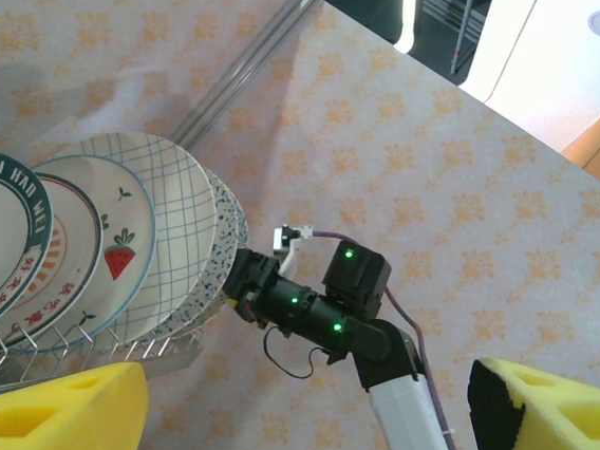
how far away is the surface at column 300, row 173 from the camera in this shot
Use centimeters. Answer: Around 75.8 cm
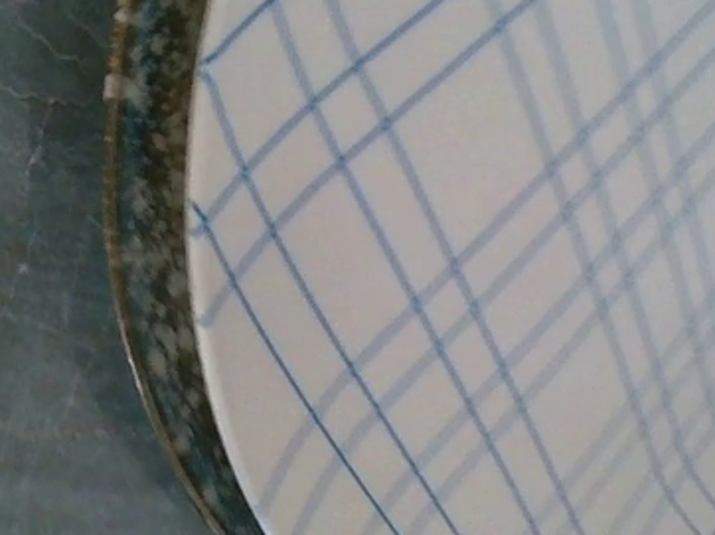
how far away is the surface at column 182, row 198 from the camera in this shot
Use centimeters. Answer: Around 14.1 cm
